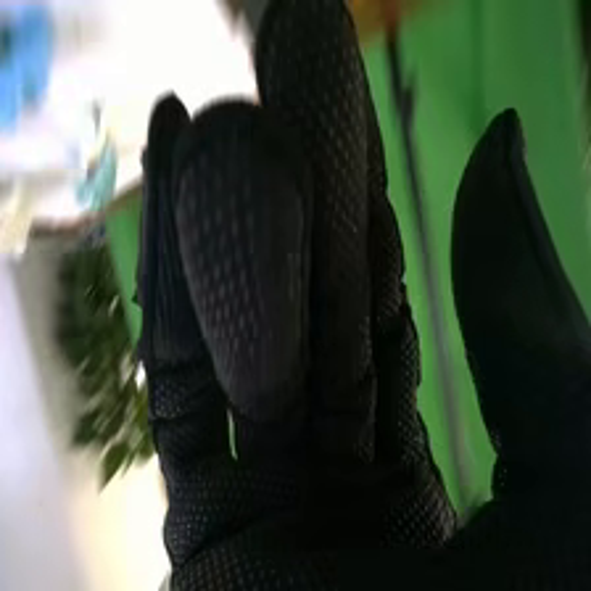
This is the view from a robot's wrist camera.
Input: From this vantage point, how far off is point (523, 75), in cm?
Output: 114.9 cm
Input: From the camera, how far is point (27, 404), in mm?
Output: 2525 mm
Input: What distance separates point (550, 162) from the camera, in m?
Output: 1.169 m
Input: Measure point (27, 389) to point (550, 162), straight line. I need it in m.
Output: 3.646 m
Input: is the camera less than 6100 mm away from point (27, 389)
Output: yes
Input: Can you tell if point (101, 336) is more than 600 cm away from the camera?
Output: no
